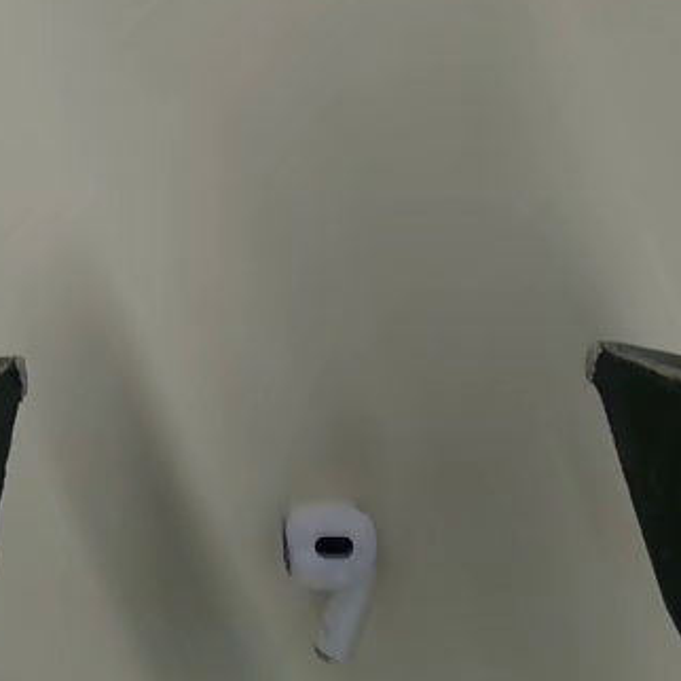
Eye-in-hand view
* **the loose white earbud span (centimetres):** 3
